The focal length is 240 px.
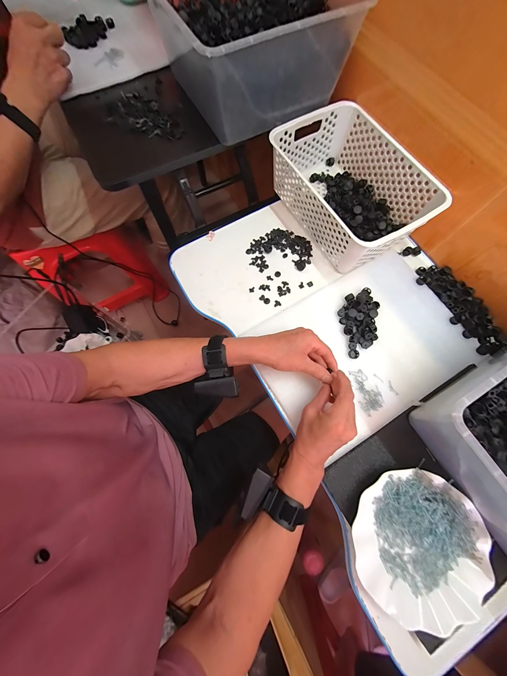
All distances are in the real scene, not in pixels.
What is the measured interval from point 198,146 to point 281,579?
2.340 ft

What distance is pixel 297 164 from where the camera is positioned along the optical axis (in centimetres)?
55.7

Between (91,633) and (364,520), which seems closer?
(91,633)

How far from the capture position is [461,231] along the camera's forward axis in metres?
0.440

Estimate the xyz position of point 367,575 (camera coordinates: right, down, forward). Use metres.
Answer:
(0.154, 0.322, 0.326)

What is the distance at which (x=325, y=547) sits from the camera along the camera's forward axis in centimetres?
77.6

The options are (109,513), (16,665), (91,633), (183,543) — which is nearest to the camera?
(16,665)

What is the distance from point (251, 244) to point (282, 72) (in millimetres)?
272

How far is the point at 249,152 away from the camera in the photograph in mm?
1109

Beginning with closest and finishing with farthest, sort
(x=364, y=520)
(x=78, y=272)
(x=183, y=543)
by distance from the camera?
(x=364, y=520) < (x=183, y=543) < (x=78, y=272)

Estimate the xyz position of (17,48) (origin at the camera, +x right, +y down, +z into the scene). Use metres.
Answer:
(-0.388, -0.476, 0.396)

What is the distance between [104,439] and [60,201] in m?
0.661

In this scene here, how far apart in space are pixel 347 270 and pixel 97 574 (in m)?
0.554

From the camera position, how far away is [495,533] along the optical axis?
35.4 centimetres

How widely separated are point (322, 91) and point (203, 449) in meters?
0.755

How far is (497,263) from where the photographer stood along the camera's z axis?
16.75 inches

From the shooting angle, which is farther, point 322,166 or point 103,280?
point 103,280

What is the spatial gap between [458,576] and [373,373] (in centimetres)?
29.3

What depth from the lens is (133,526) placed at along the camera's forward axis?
29.3 cm

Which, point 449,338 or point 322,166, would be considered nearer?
point 449,338

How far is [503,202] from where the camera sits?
1.219 ft

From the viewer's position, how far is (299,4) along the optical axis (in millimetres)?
436

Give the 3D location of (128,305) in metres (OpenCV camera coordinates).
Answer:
(-0.626, -0.163, 1.202)
